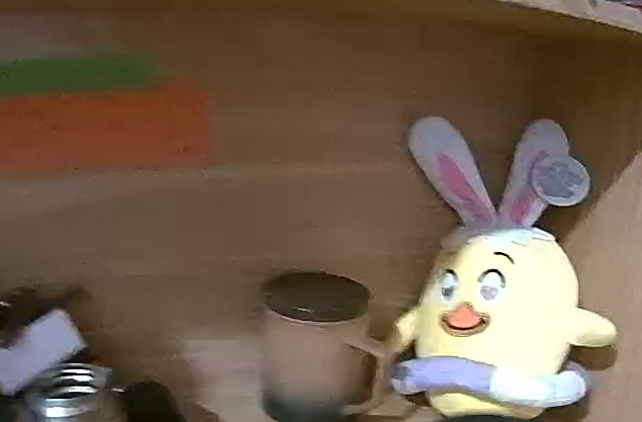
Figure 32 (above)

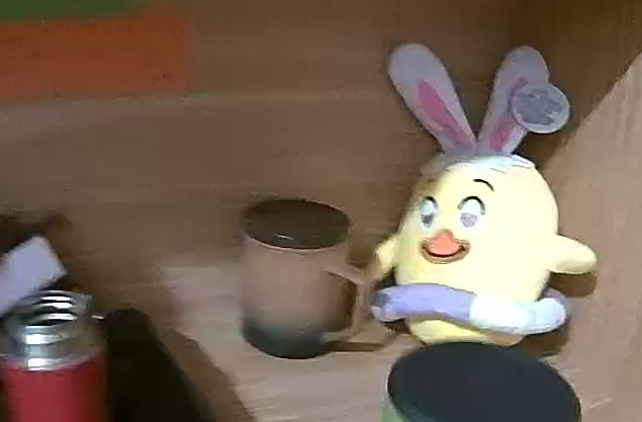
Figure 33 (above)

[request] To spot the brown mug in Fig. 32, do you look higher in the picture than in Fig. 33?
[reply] no
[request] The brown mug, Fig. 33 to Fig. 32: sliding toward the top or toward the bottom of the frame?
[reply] toward the bottom
